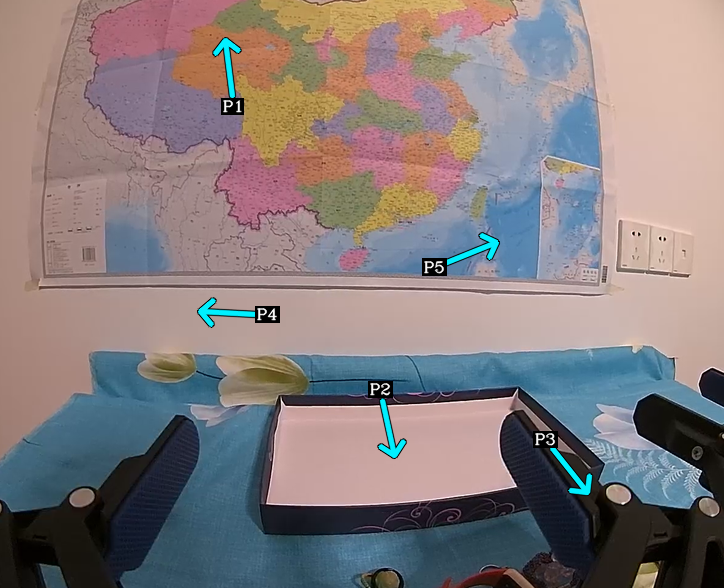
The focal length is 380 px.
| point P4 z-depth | 48 centimetres. |
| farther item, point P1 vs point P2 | Point P1. |
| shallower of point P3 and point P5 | Point P3. |
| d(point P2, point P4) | 31 centimetres. |
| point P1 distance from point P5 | 48 centimetres. |
